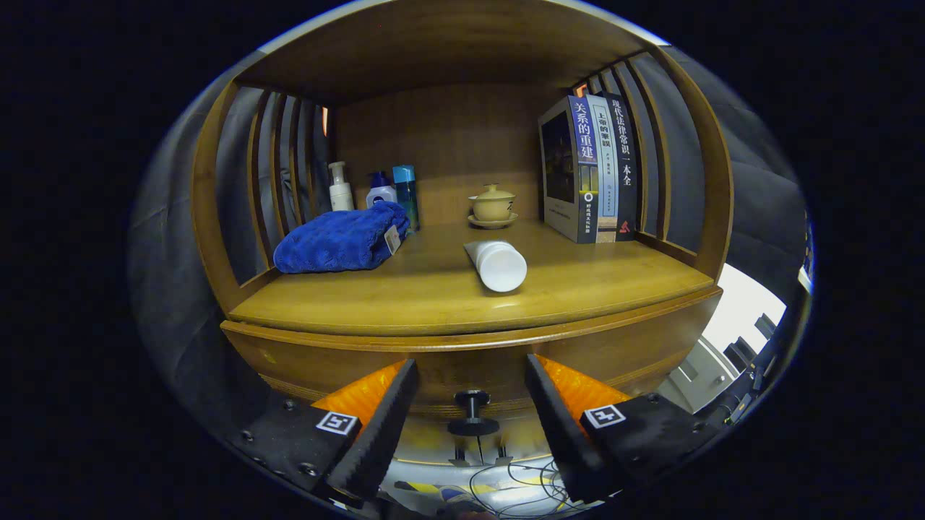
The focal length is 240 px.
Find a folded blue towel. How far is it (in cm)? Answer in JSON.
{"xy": [340, 247], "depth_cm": 24.6}
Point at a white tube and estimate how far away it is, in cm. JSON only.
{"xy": [497, 264], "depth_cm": 18.0}
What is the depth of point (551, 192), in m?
0.38
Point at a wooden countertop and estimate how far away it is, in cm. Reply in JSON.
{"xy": [433, 297], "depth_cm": 18.8}
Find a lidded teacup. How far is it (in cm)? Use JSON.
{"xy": [493, 205], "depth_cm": 38.5}
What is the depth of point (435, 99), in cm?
37.4
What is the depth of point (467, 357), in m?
0.14
